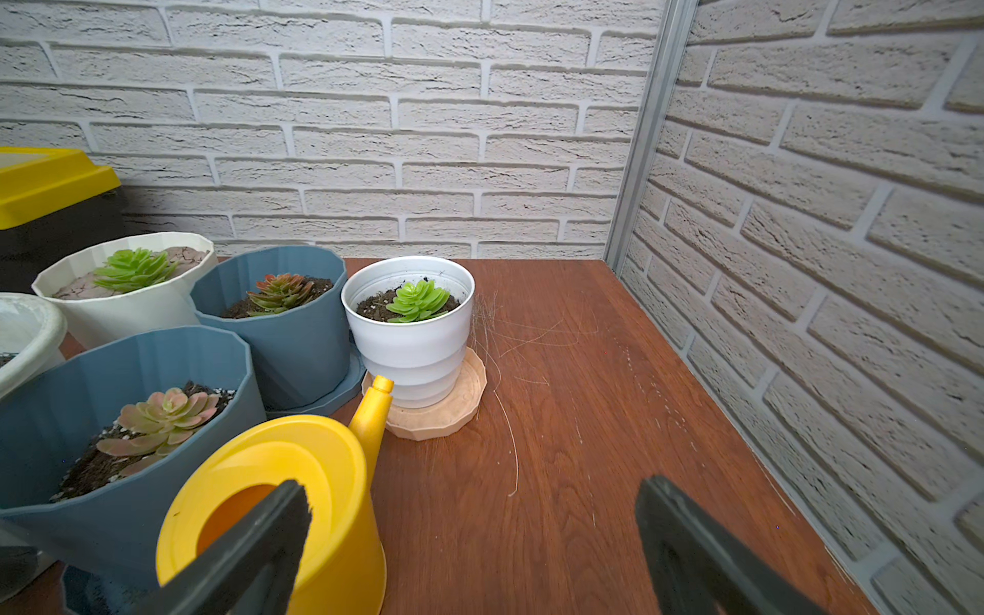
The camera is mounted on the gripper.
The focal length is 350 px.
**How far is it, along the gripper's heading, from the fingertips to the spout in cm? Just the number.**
10.9

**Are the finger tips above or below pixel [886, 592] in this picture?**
above

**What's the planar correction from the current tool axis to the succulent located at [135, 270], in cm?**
34.4 to the left, 4.0 down

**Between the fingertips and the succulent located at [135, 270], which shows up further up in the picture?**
the succulent located at [135, 270]

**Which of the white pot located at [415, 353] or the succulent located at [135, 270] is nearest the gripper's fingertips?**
white pot

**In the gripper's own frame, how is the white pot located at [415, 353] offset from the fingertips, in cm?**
5.5 to the left, 8.7 down, 19.3 forward

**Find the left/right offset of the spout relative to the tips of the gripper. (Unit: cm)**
7.4 to the left

